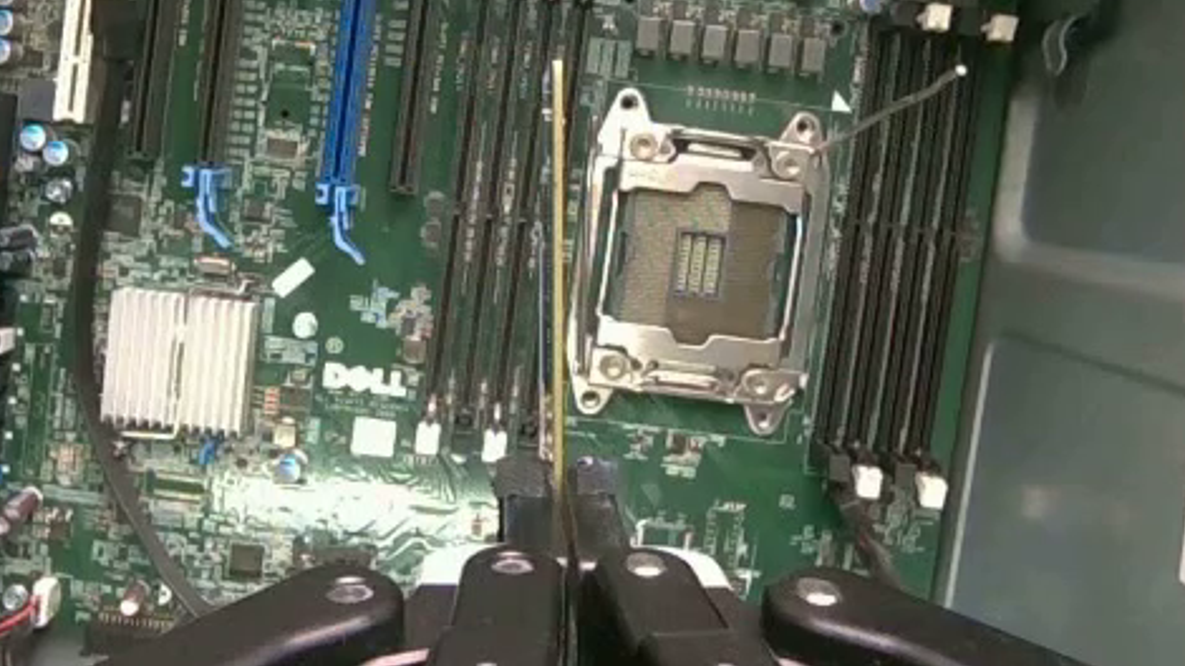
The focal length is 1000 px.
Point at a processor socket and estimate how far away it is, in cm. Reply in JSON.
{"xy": [702, 225], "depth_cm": 31.2}
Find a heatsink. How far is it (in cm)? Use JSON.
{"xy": [180, 346], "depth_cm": 30.8}
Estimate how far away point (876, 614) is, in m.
0.10
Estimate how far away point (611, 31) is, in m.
0.31
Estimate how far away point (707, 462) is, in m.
0.32
